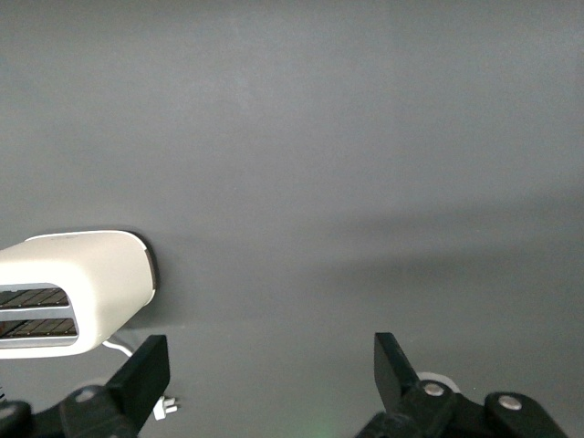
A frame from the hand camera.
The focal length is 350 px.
Q: Point to a white toaster. Return JSON.
A: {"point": [83, 287]}
Q: Distance of pixel [27, 99] from the lens? (Unit: centimetres) Return JSON.
A: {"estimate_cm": 53.4}
